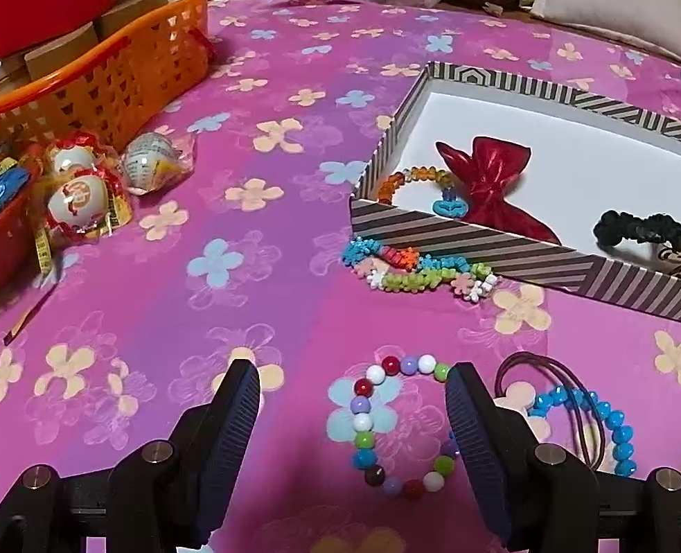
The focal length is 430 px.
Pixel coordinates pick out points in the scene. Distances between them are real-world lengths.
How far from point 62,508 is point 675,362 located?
0.948ft

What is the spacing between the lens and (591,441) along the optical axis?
0.18 m

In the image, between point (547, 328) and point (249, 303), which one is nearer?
point (547, 328)

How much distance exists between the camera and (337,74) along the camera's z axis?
0.46 m

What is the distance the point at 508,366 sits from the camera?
0.21 m

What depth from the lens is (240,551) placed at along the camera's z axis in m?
0.16

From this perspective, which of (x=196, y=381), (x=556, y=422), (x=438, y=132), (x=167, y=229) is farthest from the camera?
(x=438, y=132)

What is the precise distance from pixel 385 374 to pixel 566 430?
99 millimetres

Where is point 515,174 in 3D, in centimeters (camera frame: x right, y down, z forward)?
(12.3, -7.2, 27.8)

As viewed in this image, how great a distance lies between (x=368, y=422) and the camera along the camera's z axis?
0.19 m

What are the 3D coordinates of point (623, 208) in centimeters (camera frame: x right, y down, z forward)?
(22.2, -5.3, 27.9)

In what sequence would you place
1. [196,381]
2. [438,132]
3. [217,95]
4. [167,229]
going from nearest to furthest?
1. [196,381]
2. [167,229]
3. [438,132]
4. [217,95]

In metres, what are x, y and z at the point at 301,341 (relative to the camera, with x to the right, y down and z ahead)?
(-0.022, 0.036, 0.232)

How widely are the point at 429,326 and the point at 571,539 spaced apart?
180 mm

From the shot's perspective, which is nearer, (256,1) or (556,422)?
(556,422)

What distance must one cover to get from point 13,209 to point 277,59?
0.38 meters

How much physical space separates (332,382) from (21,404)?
0.20 meters

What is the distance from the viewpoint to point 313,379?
21.6 centimetres

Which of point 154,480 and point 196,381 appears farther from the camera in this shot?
point 196,381

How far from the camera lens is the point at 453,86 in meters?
0.39

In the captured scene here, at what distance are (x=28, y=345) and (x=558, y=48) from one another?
717 millimetres

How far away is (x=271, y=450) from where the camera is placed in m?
0.19

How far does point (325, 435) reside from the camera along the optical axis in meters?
0.20
